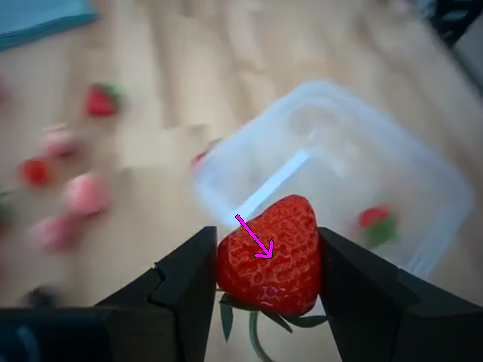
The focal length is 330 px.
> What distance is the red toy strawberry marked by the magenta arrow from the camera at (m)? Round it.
Roughly 0.09 m
